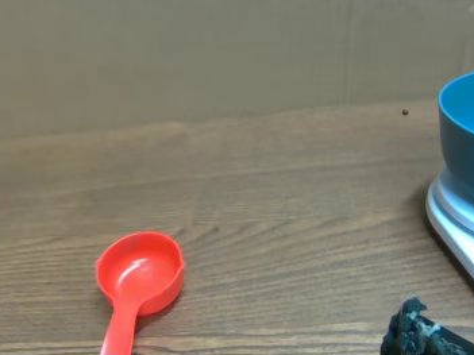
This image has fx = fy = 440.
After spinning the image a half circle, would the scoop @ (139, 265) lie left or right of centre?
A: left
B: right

B: right

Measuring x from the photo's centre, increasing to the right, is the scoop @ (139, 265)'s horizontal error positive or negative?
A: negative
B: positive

A: negative

